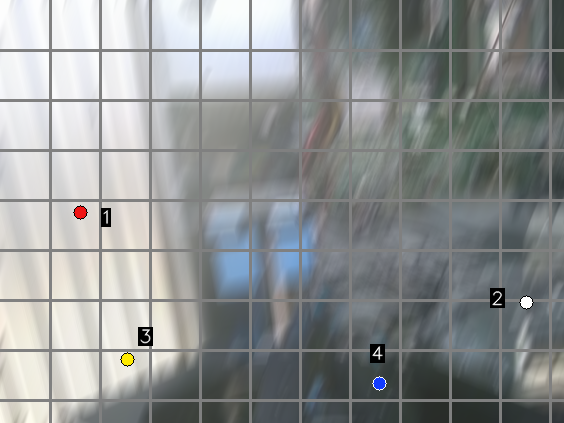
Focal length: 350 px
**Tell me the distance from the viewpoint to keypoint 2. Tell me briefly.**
Keypoint 2 sits 29.0 cm from the camera.

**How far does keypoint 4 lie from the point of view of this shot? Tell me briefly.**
The range from the camera to keypoint 4 is 8.3 cm.

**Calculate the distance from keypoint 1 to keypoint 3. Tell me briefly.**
The vector from keypoint 1 to keypoint 3 has a length of 14.2 cm.

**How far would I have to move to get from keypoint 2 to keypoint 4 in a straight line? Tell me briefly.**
The distance from keypoint 2 to keypoint 4 is 27.7 cm.

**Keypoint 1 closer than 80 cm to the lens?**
Yes.

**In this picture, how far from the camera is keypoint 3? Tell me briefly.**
The camera is separated from keypoint 3 by 32.3 cm.

